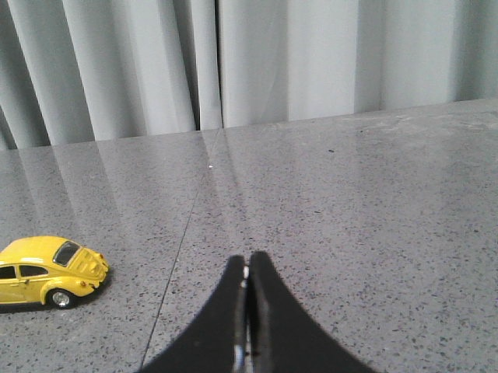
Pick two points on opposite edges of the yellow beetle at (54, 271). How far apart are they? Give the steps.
Physical size ≈ 5.0 cm
Edge pixels: (54, 236), (54, 305)
Apparent size = 305 − 236 = 69 px
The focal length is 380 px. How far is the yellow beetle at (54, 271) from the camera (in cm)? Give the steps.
Depth = focal length × physical size / apparent size = 380 × 5.0 / 69 = 27.5 cm
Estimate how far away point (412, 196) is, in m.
0.365
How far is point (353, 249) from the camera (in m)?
0.294
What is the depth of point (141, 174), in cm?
51.1
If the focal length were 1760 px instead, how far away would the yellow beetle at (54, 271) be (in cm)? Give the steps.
Depth = focal length × physical size / apparent size = 1760 × 5.0 / 69 = 127.5 cm
